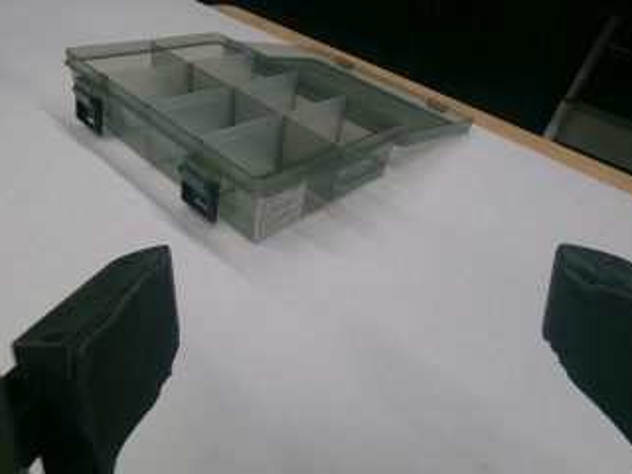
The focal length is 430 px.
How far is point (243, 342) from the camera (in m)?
0.187
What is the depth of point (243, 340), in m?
0.187
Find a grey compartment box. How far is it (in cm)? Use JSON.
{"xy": [261, 123], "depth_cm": 25.8}
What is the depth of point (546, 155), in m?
0.414
